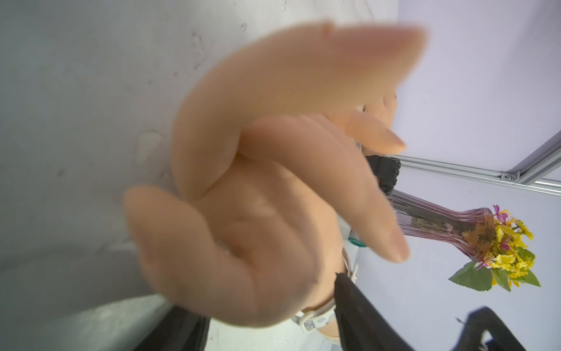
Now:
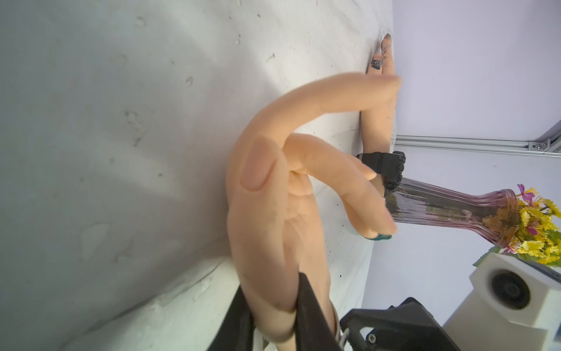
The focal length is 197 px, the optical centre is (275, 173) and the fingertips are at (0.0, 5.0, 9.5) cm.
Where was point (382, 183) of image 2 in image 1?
[378, 185]
